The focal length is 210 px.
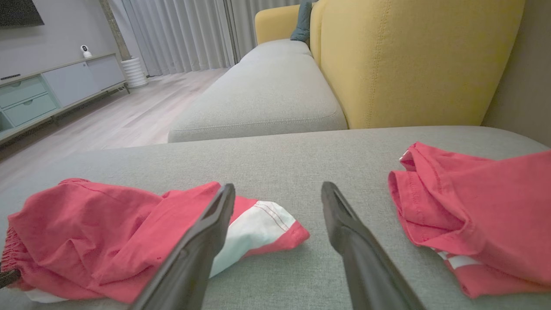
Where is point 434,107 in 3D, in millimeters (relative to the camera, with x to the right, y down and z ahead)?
(373, -111, 505)

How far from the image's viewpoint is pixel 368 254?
0.220 feet

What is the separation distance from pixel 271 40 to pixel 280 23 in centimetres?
21.1

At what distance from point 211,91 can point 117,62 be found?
267.9 cm

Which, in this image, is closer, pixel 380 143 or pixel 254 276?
pixel 254 276

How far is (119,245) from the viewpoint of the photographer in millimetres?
205

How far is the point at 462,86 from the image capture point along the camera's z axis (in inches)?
18.73

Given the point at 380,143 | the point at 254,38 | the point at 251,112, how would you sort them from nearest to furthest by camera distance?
the point at 380,143 < the point at 251,112 < the point at 254,38

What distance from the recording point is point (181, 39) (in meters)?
3.561

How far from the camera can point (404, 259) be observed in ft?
0.618

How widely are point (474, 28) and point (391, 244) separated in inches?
19.16

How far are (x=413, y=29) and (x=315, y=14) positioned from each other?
4.844 feet

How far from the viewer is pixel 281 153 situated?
37.2 cm

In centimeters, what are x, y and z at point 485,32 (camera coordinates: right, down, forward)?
(41.6, -24.4, 42.0)

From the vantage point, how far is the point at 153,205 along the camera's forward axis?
0.719 feet

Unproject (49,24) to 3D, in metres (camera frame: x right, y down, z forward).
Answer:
(-2.412, -1.405, 2.217)

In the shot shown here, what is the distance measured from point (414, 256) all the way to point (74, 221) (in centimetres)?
32.6

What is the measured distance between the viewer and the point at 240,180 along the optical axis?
309 mm

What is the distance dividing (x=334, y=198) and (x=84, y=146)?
6.649ft

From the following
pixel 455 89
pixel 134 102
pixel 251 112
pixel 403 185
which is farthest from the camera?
pixel 134 102

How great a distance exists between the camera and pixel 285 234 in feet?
0.631

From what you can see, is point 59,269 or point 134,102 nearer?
point 59,269

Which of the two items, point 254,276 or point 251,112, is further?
point 251,112
